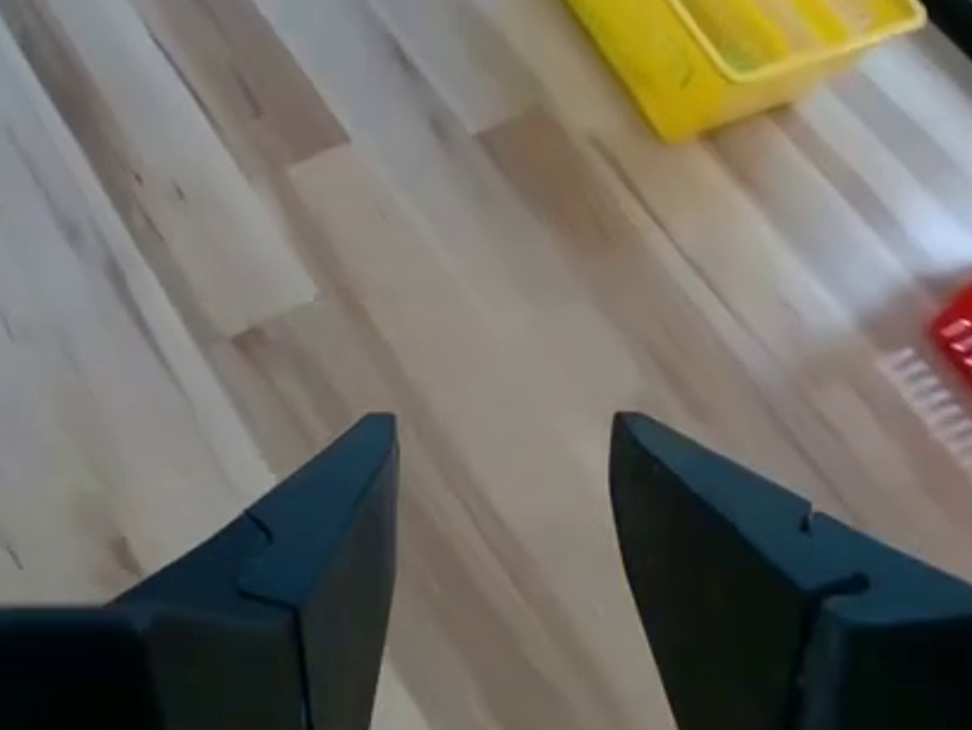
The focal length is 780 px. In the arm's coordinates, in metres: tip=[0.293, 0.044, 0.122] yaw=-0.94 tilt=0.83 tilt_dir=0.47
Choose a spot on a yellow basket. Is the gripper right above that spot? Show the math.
Yellow basket: at (621, 29)
Going straight down, the gripper lands at: (401, 574)
Gap right in the image ~ 0.082 m
Gap up in the image ~ 0.214 m
Image right, in the arm's axes = (cos(yaw), sin(yaw)) = (cos(-0.94), sin(-0.94)) = (0.590, -0.808)
Image up, in the arm's axes = (-sin(yaw), cos(yaw)) = (0.808, 0.590)
Move = gap right * image right + gap up * image up = 0.082 * (0.590, -0.808) + 0.214 * (0.808, 0.590) = (0.221, 0.060) m
New position = tip + move = (0.293, 0.044) + (0.221, 0.060) = (0.514, 0.104) m
Distance to move = sqrt(0.221**2 + 0.060**2) = 0.229 m
Lined up (within 0.02 m)? 0.229 >= 0.02, so no
